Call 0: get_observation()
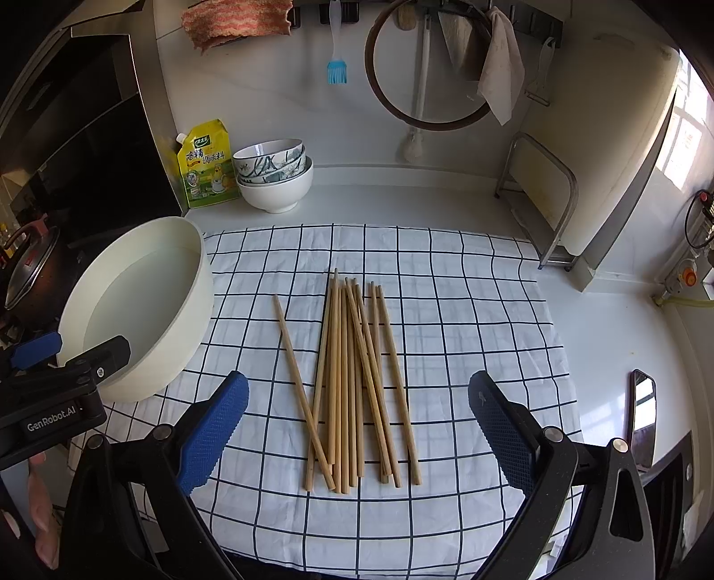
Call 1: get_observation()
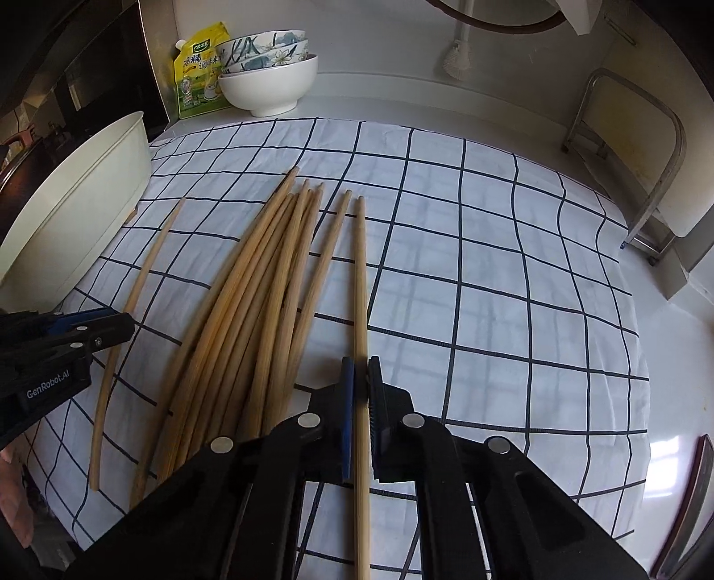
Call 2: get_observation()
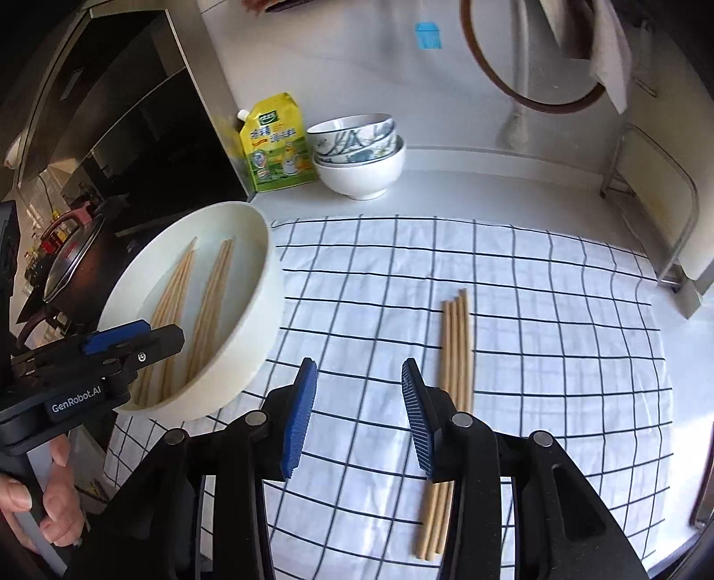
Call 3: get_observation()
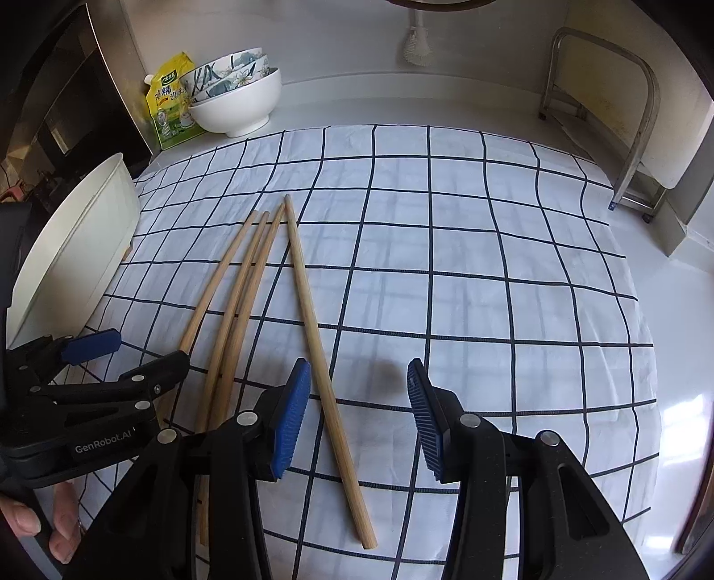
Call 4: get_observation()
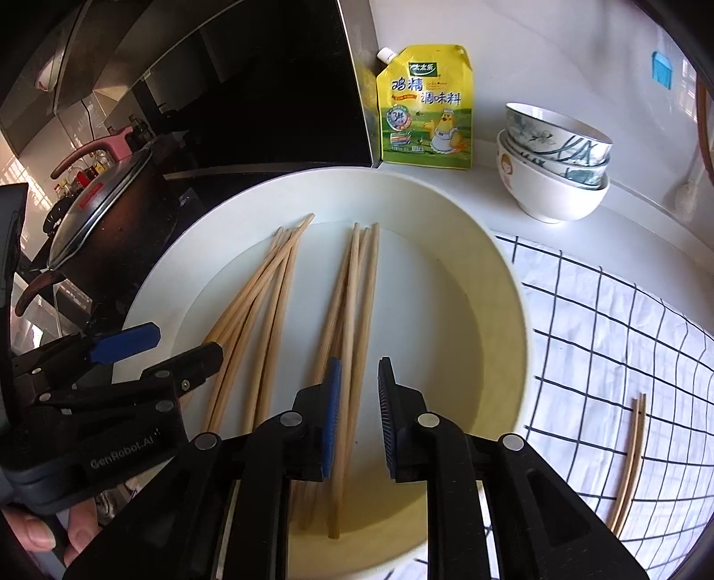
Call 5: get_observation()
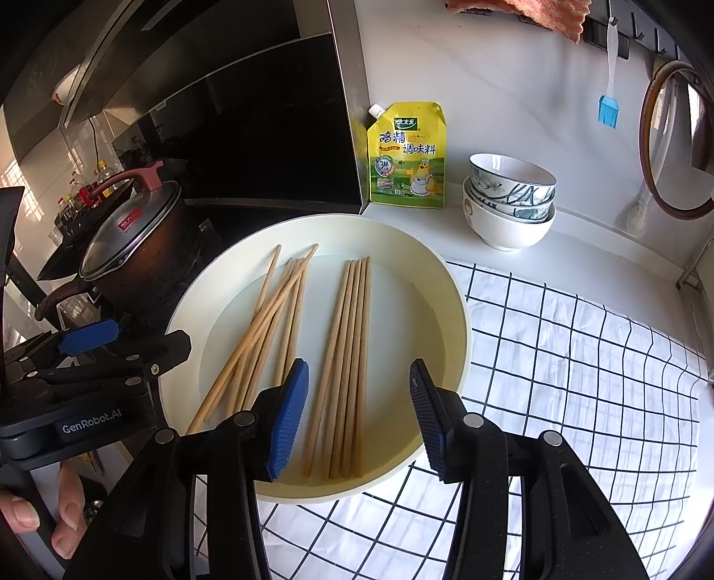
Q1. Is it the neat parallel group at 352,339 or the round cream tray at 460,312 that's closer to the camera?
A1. The round cream tray

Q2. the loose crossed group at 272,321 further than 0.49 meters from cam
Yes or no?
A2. No

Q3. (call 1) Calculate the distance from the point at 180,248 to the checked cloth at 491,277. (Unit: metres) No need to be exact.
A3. 0.21 meters

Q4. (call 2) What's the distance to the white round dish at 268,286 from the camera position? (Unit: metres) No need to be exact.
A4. 0.23 meters

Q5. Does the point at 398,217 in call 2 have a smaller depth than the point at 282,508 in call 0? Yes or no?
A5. No

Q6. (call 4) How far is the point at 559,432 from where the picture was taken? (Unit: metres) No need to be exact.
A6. 0.15 meters

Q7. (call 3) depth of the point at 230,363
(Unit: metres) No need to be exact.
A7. 0.14 meters

